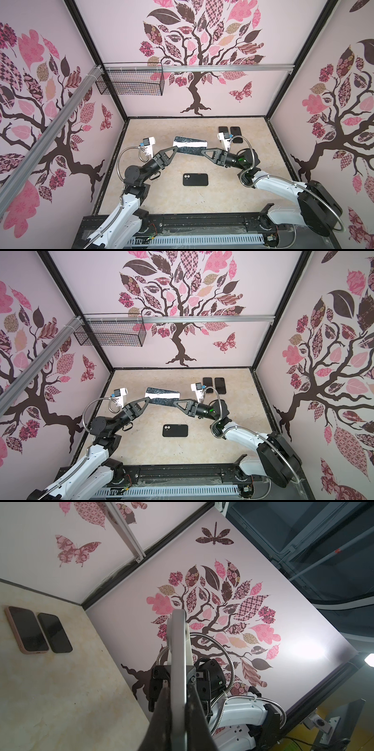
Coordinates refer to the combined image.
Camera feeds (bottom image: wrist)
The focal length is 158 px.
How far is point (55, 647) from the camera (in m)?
0.498
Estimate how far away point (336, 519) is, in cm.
192.7
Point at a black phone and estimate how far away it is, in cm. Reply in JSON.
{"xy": [54, 633], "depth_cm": 53.2}
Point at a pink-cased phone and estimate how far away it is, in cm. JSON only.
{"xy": [27, 630], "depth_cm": 44.5}
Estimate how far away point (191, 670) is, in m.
0.237
